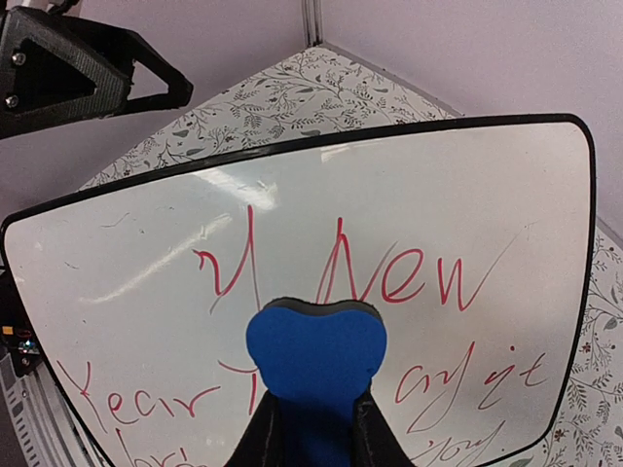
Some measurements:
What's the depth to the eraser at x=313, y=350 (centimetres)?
8

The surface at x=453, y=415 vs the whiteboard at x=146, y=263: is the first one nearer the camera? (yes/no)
no

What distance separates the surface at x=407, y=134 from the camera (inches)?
6

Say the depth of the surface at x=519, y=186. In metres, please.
0.16

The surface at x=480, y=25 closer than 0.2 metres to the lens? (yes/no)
no

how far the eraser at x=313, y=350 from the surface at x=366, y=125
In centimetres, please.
47

